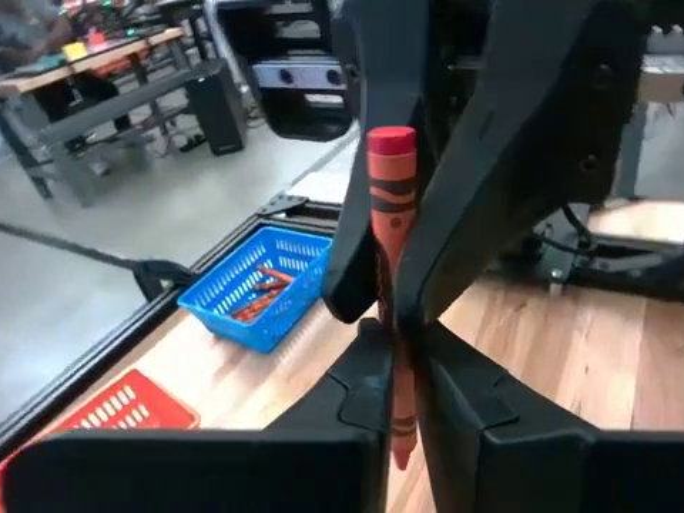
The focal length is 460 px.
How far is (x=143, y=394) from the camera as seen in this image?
43.5 centimetres

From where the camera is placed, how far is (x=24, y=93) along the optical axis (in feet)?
9.579

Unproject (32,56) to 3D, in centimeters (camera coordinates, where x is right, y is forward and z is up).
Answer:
(-214.0, 327.7, 138.5)

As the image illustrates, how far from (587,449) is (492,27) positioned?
89 millimetres

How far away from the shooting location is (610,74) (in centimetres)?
9.5

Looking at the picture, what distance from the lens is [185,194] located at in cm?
318.1

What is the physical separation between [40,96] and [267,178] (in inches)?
59.67

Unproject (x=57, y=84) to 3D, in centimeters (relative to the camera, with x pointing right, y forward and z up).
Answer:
(-185.7, 309.3, 112.4)

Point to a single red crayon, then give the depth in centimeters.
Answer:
(392,271), 9.1 centimeters

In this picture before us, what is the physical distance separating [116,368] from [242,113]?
137.47 inches

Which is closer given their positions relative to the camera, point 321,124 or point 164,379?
point 321,124

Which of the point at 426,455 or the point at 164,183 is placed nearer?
the point at 426,455

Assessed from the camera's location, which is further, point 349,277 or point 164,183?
point 164,183

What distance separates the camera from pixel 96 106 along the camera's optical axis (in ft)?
10.718

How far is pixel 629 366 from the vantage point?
1.249 feet

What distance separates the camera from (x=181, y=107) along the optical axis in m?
4.040

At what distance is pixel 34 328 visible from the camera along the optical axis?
88.40 inches

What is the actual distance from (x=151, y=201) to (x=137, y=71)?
1196 millimetres
